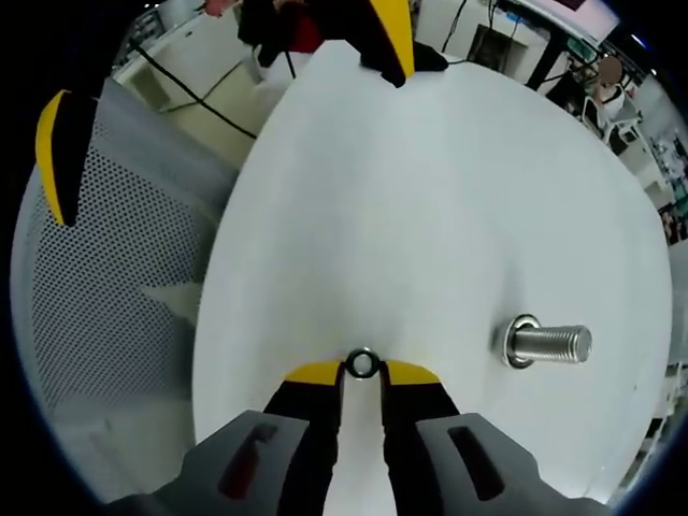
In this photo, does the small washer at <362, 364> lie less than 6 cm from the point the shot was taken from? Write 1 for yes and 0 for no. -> 0
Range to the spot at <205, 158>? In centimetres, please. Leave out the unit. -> 13.2
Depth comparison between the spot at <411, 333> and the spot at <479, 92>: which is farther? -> spot at <479, 92>
